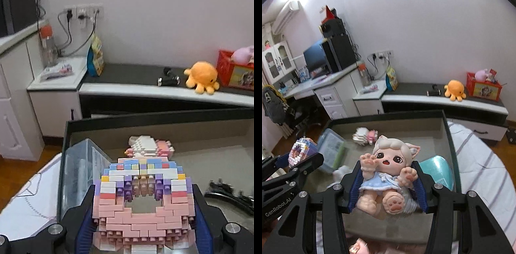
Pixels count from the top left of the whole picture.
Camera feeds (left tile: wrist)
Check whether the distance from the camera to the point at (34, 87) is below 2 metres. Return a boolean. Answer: true
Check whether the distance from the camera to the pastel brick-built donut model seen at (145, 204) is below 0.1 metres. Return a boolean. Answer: false
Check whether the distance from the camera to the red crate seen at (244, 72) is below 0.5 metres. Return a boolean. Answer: false
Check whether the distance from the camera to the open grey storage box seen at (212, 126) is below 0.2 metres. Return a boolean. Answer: false
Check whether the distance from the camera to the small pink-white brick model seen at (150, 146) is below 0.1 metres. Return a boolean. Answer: false
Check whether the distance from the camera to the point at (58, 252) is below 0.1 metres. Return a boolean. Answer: true
